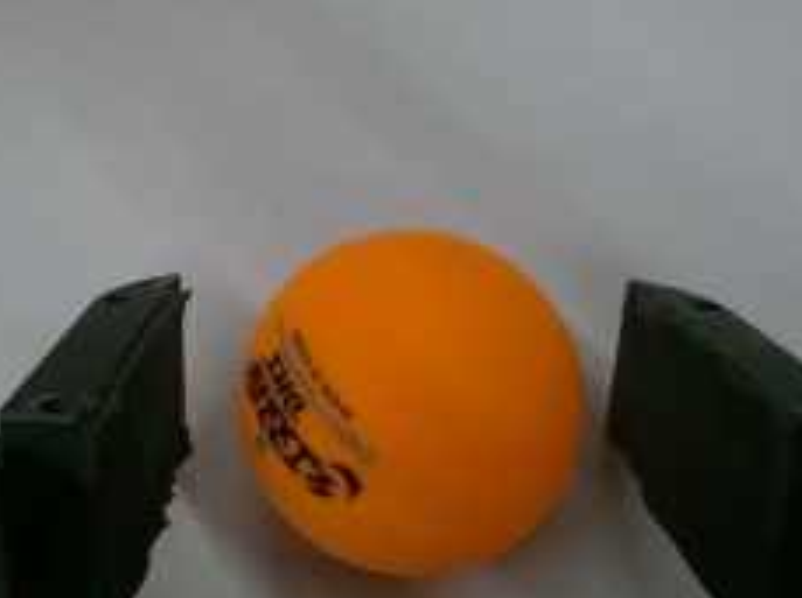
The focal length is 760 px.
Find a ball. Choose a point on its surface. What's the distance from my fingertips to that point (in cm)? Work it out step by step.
Where the fingertips would meet: at (384, 316), depth ~ 11.2 cm
Ball: at (411, 393), depth ~ 7.5 cm
Forward = object depth - fingertip depth = 7.5 - 11.2 = -3.7 cm
Right of the fingertips ~ 0.0 cm
Down from the fingertips ~ 0.5 cm
Distance = sqrt(forward**2 + right**2 + down**2) = sqrt((-3.7)**2 + 0.0**2 + 0.5**2) = 3.7 cm
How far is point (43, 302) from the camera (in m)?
0.121
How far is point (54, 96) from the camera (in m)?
0.139
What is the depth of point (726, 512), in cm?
7.2
